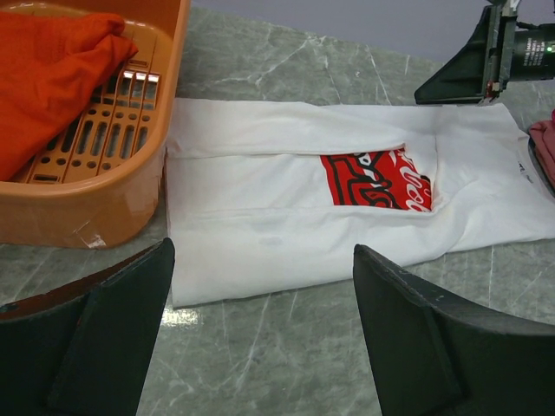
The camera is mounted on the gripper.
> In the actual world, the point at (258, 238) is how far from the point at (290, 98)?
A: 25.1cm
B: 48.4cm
A
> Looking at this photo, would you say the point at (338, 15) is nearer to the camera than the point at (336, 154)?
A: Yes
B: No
B
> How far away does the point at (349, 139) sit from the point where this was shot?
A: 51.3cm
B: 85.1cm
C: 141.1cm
A
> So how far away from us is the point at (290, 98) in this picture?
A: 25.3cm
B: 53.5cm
B
